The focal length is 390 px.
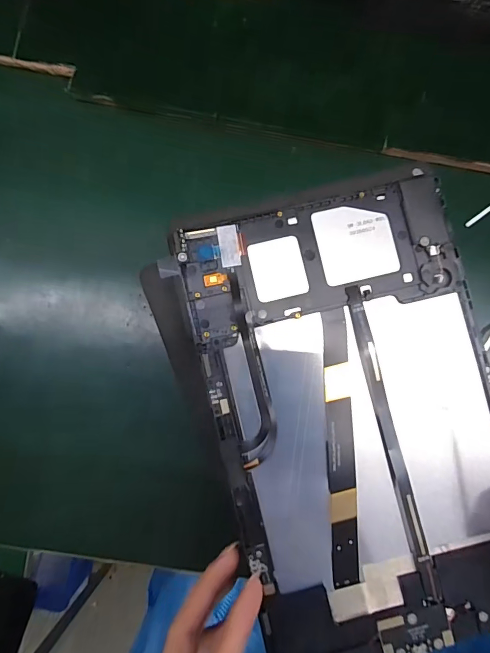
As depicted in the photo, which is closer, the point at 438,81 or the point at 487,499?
the point at 487,499

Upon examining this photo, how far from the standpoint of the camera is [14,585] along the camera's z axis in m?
0.486

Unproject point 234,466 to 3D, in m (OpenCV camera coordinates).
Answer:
(-0.005, 0.072, 0.200)

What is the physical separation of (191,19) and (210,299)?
26.8 cm

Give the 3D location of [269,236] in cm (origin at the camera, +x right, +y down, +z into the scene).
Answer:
(1.4, -4.8, 21.2)

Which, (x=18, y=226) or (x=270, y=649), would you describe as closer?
(x=270, y=649)

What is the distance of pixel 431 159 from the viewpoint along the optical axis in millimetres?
313

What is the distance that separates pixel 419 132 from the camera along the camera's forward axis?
0.317 meters

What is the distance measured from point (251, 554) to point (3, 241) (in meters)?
0.297

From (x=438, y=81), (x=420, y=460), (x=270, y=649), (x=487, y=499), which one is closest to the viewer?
(x=270, y=649)

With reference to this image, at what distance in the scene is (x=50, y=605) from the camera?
2.514 feet

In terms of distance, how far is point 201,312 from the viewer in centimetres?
20.7

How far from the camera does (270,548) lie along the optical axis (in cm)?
19.8

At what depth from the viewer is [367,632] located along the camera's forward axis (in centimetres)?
19.2

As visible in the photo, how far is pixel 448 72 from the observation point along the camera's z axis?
0.325 meters

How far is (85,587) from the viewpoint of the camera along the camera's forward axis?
0.871 meters

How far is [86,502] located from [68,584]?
0.640 metres

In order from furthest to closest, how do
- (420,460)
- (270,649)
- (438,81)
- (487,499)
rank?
1. (438,81)
2. (420,460)
3. (487,499)
4. (270,649)

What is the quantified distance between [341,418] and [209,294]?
9.5 cm

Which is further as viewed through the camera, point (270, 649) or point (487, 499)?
point (487, 499)

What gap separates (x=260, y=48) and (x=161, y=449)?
33.1 cm

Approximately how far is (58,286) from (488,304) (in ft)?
1.147

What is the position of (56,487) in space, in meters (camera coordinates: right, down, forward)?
(-0.147, 0.127, 0.311)
